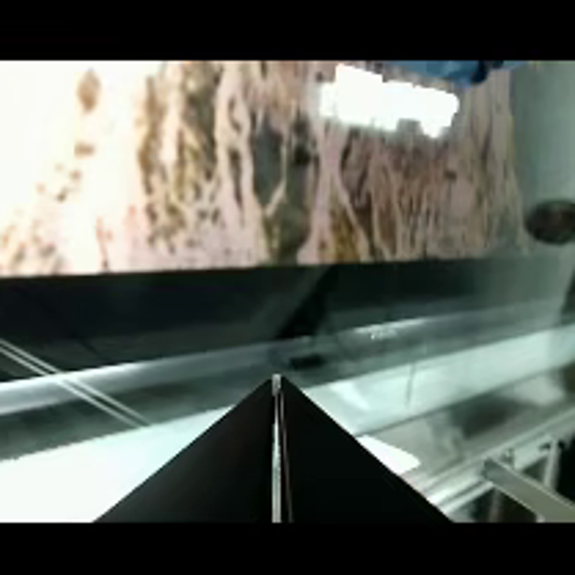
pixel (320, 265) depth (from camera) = 36 cm
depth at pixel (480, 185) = 47 cm
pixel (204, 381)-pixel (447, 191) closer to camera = pixel (204, 381)
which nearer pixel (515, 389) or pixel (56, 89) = pixel (56, 89)
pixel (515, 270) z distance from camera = 54 cm
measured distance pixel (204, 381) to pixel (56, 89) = 14 cm
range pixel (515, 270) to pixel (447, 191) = 14 cm
